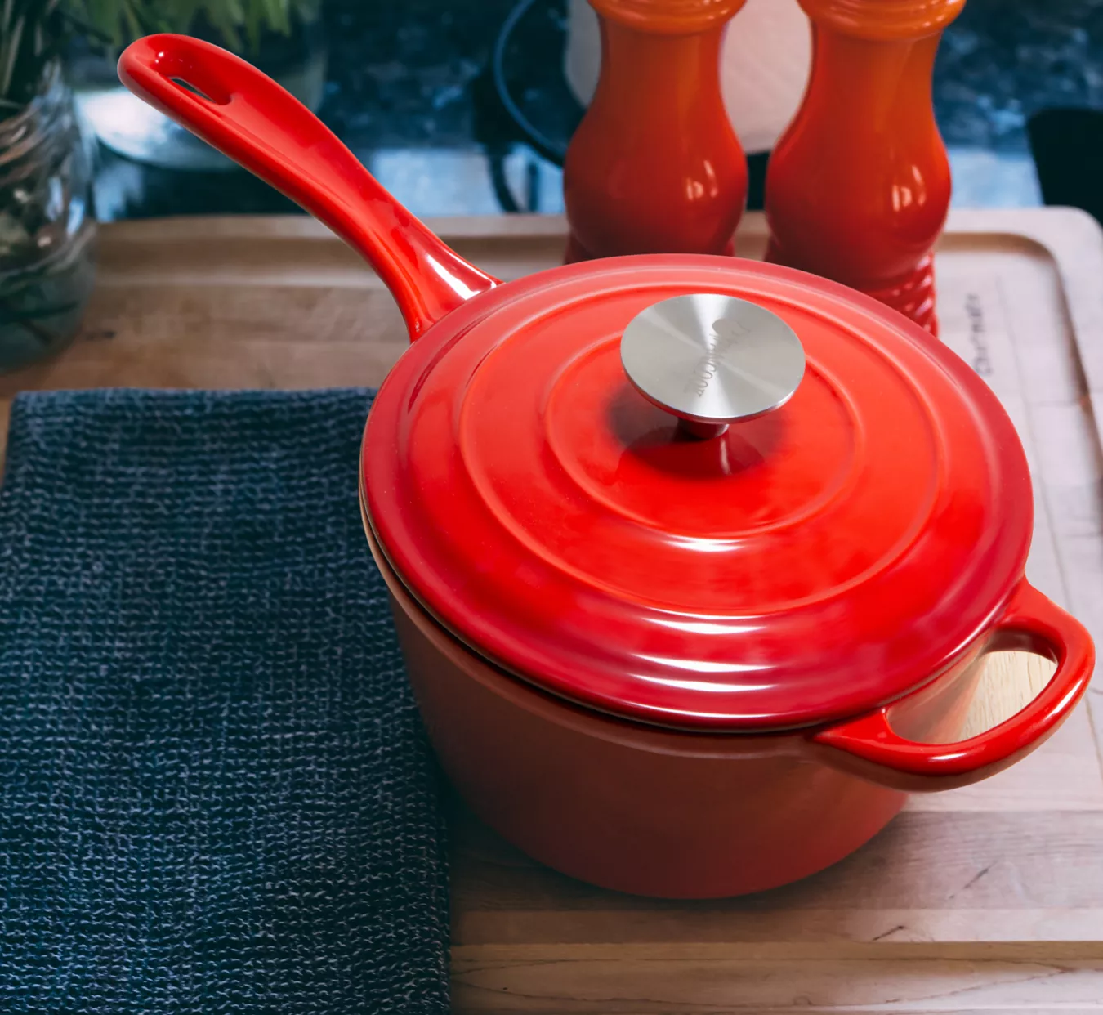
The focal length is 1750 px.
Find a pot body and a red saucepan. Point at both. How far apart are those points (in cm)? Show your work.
Pot body: pixel (646, 778), depth ≈ 47.6 cm
Red saucepan: pixel (668, 532), depth ≈ 47.5 cm
Offset across the image ≈ 6.7 cm
Depth offset = 47.6 - 47.5 = 0.1 cm
Straight-line distance = √(offset across the image² + depth offset²) = √(6.7² + 0.1²) = 6.7 cm
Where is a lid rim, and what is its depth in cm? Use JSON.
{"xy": [598, 652], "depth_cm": 45.7}
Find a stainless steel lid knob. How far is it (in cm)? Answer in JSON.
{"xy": [712, 359], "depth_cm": 49.1}
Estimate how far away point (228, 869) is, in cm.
54.4
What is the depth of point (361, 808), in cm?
55.9
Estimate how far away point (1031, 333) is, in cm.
73.1
